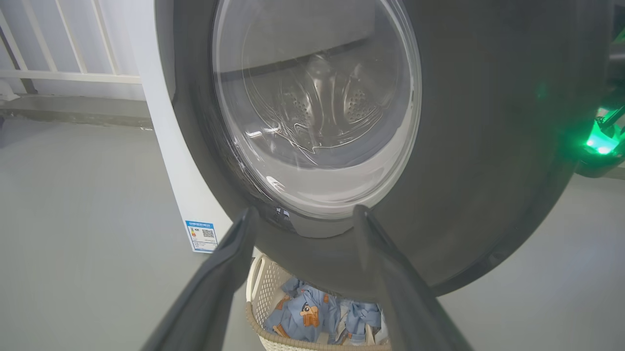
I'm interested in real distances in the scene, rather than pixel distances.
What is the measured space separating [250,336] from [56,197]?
2.596 ft

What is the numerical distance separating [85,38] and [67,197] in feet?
2.636

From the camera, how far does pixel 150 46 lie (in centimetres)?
36.1

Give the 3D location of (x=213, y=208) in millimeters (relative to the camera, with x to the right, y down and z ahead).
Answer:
(-212, 85, 535)

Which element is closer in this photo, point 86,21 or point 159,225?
point 159,225

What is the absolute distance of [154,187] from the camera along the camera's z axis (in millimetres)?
843

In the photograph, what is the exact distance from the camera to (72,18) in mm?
1028

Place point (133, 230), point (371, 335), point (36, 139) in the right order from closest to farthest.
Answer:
point (371, 335), point (133, 230), point (36, 139)

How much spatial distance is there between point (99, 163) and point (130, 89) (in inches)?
19.13

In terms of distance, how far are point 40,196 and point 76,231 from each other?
0.256m

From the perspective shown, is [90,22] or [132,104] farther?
[132,104]

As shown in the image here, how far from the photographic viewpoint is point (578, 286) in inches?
24.79

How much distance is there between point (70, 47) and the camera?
109.3cm

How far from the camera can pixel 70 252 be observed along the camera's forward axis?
0.607 metres

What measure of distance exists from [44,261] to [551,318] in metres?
1.250

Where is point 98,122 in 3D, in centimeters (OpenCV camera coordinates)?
(-103.6, -23.3, 117.1)

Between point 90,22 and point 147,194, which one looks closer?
point 147,194

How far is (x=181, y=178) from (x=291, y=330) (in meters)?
0.363

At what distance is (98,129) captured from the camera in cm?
116.6

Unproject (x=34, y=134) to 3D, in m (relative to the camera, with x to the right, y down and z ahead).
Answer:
(-1.267, -0.165, 1.065)

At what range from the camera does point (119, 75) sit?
1.169m

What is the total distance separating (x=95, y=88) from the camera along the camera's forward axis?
3.990 feet

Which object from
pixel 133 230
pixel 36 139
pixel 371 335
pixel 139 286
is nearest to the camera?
pixel 371 335
